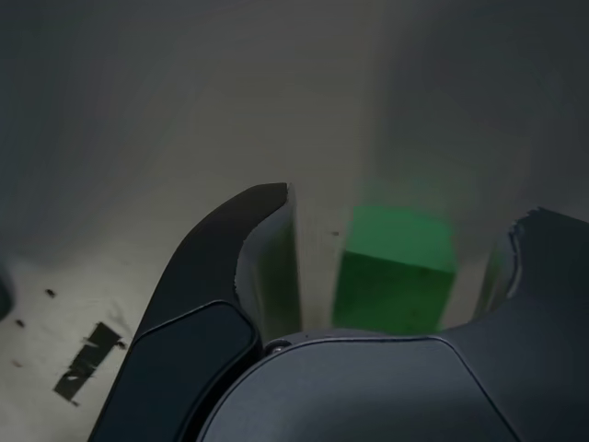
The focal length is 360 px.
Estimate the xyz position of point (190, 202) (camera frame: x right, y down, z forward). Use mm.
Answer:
(-53, -10, 188)

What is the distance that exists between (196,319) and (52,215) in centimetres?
20.1

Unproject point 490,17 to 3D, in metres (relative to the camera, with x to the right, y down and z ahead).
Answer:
(0.066, -0.068, 0.118)

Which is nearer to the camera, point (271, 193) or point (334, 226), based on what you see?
point (271, 193)

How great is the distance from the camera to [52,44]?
0.166m

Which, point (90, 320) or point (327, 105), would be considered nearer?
point (327, 105)

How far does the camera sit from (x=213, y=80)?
6.04 inches

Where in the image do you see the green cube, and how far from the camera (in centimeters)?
(395, 277), 12.7 centimeters

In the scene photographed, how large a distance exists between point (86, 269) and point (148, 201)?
84 mm

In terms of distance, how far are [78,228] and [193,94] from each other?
0.125 meters

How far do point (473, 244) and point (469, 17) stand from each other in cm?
8.9

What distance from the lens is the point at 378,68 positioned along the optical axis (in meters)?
0.134

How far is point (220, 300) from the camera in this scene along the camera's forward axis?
73mm

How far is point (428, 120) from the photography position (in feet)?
0.452

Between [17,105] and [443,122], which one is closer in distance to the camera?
[443,122]

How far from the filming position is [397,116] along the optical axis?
14.0 cm

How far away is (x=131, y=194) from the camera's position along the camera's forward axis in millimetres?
197

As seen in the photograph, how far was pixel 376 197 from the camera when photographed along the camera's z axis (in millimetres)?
158
